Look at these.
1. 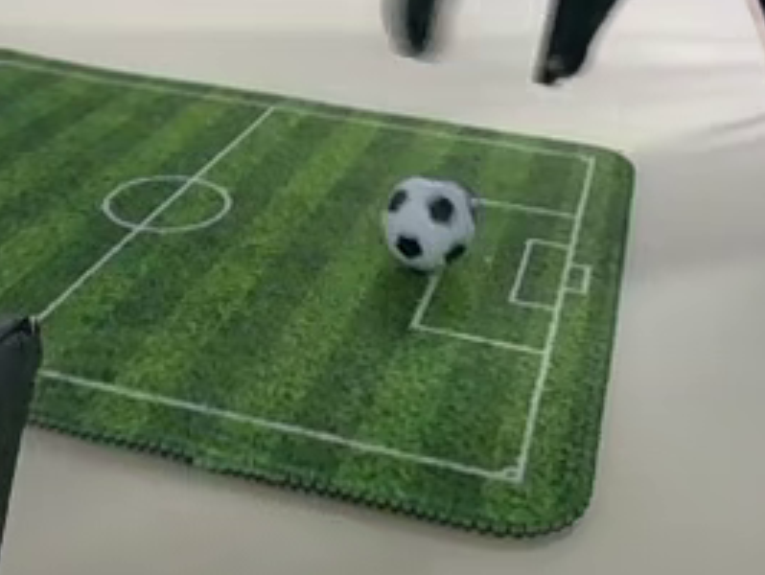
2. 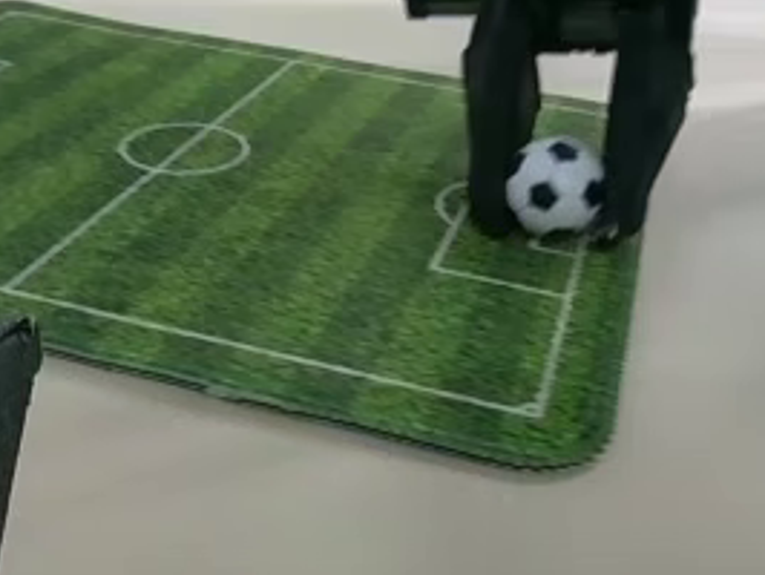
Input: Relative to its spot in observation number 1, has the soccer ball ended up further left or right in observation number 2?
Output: Right
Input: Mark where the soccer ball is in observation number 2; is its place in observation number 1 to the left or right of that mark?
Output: Left
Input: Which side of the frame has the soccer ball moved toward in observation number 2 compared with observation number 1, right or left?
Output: Right
